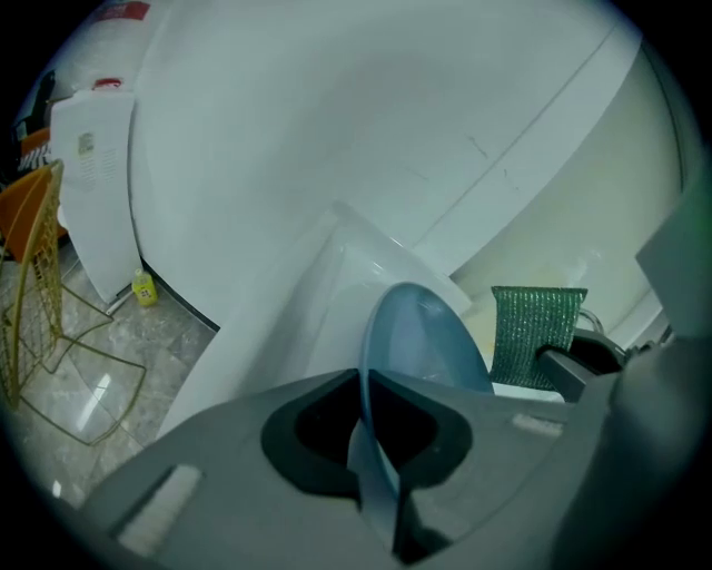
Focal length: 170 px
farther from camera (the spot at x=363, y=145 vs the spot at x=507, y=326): The spot at x=363, y=145
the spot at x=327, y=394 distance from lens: 7.4 cm
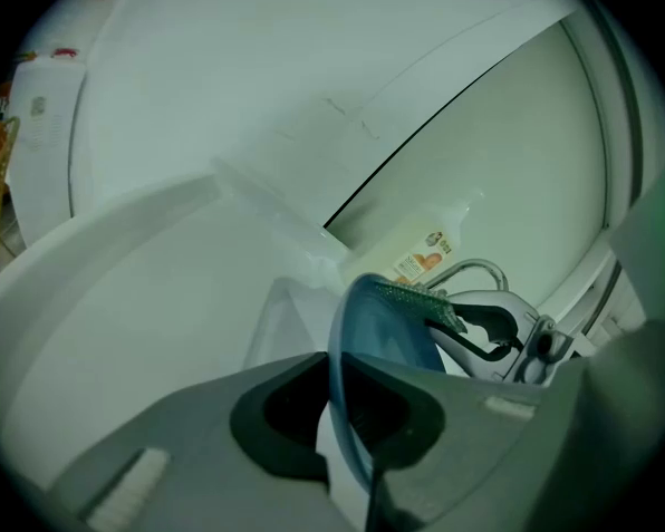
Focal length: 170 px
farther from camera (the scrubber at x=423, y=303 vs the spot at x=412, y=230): The spot at x=412, y=230
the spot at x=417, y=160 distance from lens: 38.6 cm
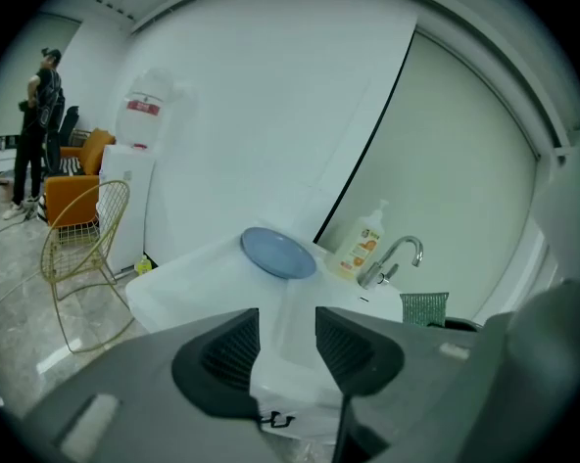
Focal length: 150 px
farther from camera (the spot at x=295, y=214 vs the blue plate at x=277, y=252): The spot at x=295, y=214
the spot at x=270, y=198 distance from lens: 58.4 cm
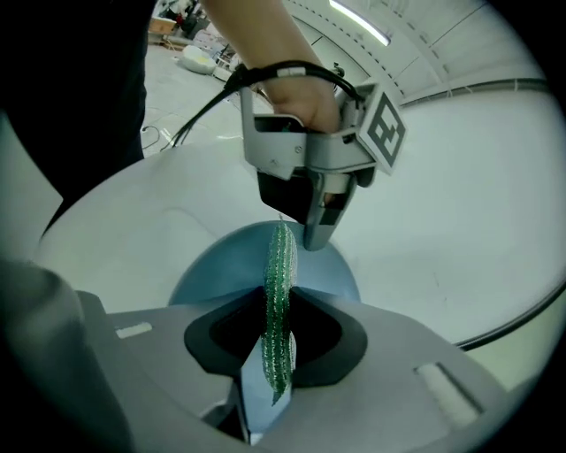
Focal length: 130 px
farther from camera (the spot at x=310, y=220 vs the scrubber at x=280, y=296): The spot at x=310, y=220
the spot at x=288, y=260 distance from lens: 10.8 cm
